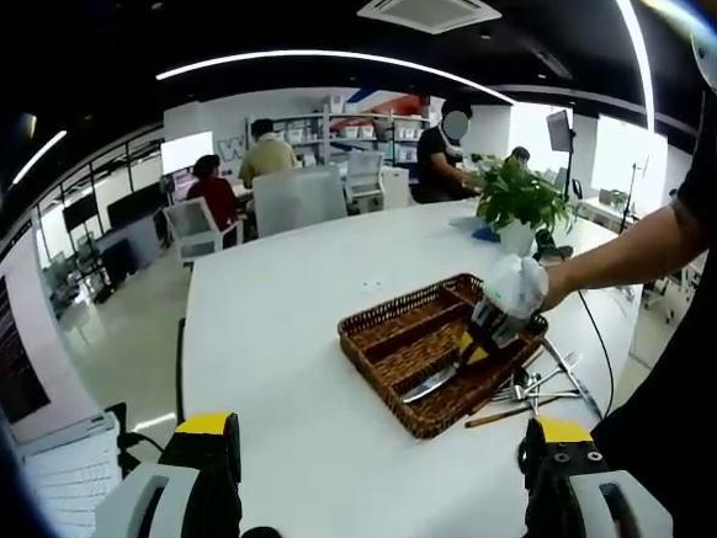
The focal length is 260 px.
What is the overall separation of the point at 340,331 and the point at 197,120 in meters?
4.807

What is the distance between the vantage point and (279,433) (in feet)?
0.996

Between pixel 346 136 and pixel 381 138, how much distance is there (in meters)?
0.611

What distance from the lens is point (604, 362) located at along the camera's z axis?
1.115 feet

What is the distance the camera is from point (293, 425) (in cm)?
31.7

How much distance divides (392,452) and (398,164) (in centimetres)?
429.2

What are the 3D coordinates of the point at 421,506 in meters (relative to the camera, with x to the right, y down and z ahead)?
(0.069, 0.287, 0.211)

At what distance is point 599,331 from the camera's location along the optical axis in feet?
1.367

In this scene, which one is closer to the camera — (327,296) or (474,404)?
(474,404)

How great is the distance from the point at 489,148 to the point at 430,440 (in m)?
5.529

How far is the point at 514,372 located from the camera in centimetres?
36.3

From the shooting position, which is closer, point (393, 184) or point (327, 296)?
point (327, 296)

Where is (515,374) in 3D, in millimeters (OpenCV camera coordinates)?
(266, 178, 359)

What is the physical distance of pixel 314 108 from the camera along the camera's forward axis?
3.956 meters

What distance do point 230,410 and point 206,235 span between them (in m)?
1.707

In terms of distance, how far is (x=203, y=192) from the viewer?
1.635 metres

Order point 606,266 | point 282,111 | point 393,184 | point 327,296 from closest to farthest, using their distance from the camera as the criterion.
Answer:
point 606,266 < point 327,296 < point 393,184 < point 282,111

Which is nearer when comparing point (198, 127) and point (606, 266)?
point (606, 266)

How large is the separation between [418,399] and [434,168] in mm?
1452

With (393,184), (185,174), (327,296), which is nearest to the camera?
(327,296)

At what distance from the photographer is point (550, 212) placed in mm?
688

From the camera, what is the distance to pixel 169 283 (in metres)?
2.378

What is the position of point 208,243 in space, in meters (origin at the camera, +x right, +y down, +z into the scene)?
(-1.125, -0.212, 1.723)
